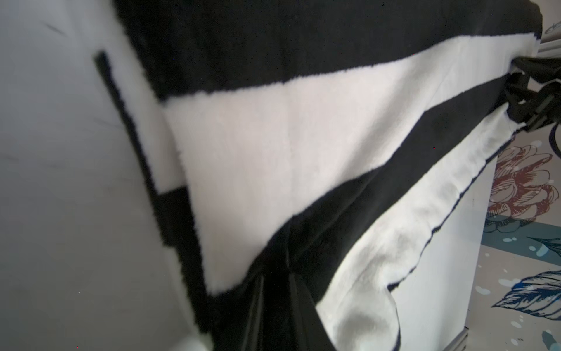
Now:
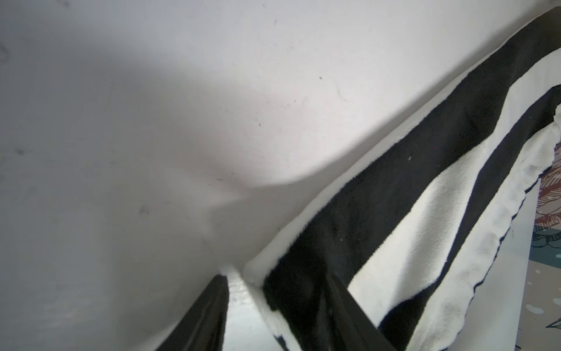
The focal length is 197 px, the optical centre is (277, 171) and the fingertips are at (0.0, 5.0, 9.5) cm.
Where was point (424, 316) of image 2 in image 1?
[374, 230]
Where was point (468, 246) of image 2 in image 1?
[428, 182]
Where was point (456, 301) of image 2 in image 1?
[412, 235]
